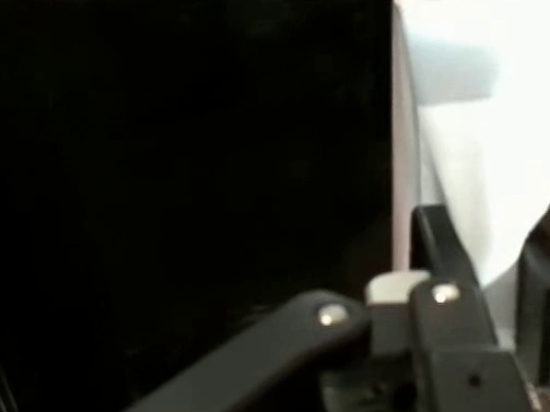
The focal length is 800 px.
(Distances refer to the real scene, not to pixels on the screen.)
What is the direct line distance between the spot at (338, 405) and the spot at (48, 23)? A rough figure will do. Answer in a sentence. -> It's about 345 millimeters.
Given the spot at (338, 405) and the spot at (510, 38), return the one closer to the camera. Answer in a sentence. -> The spot at (338, 405) is in front.
How far does the spot at (538, 317) sit from the spot at (208, 408)? A rough figure will do. Tell me briefly. -> Approximately 65 millimeters.
Need depth of the spot at (208, 408) from the camera. A rough figure will do. Tell me briefly. -> About 100 millimeters.
Give me the range from the camera to the spot at (534, 185). A rough figure will do. Tell me briefly. -> Depth: 149 millimeters.
Measured from the camera, is the spot at (441, 403) farther than the spot at (48, 23)? -> No
what depth is the spot at (538, 317) at
A rough figure will do. Tell me briefly. -> Looks like 137 millimeters.
